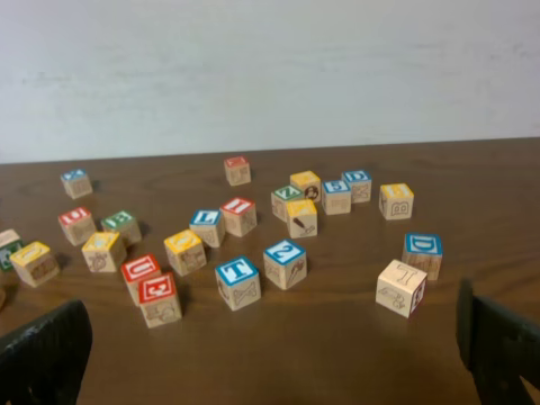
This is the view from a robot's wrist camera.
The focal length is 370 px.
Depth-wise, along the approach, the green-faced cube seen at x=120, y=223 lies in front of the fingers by 0.29 meters.
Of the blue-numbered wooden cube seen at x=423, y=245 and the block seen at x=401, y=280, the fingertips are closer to the block.
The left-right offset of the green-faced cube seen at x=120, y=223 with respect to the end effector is 0.17 meters to the left.
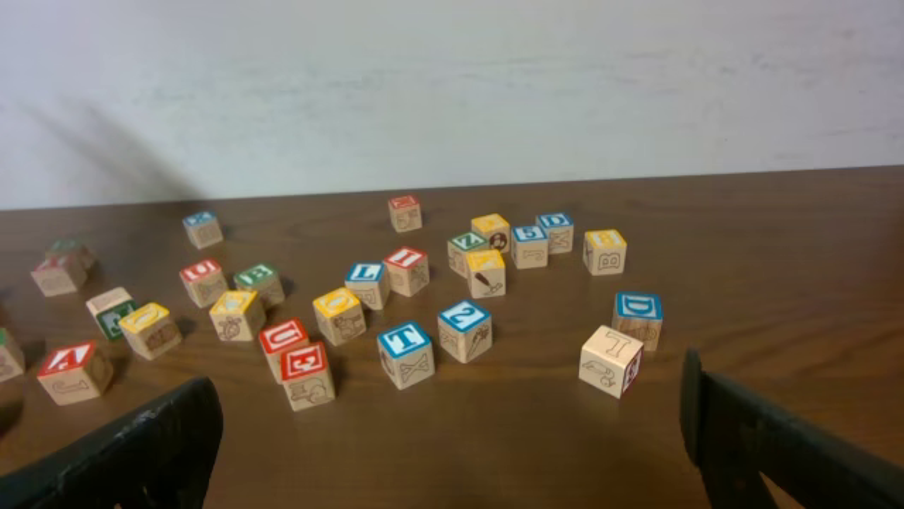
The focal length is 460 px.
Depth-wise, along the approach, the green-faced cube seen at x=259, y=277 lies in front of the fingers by 0.29 meters.
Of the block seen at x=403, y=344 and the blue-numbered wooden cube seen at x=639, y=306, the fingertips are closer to the block.
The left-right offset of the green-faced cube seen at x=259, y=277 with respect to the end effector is 0.17 meters to the left.
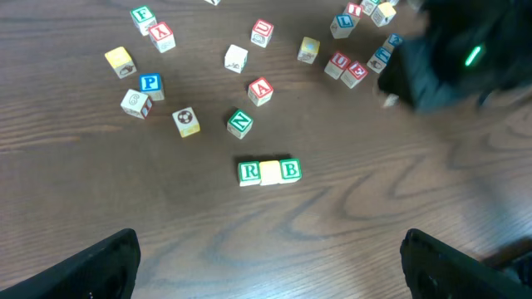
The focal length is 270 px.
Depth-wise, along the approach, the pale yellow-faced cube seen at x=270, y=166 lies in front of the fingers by 0.28 meters.
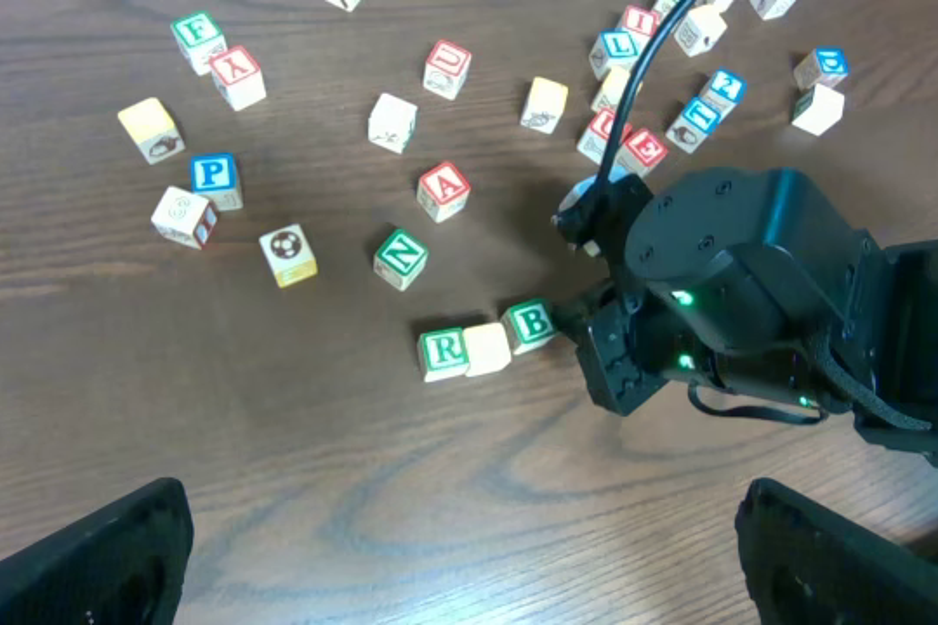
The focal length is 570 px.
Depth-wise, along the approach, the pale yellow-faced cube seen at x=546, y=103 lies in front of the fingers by 0.43 meters.
